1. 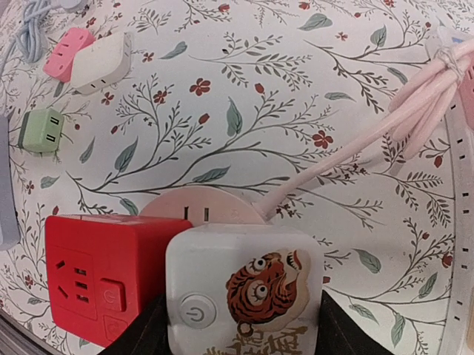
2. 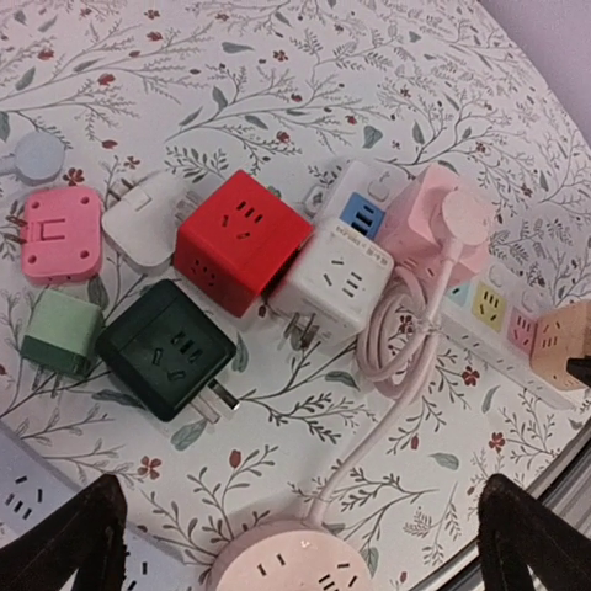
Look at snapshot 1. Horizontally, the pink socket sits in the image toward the left.
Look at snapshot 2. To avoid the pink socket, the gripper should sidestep right.
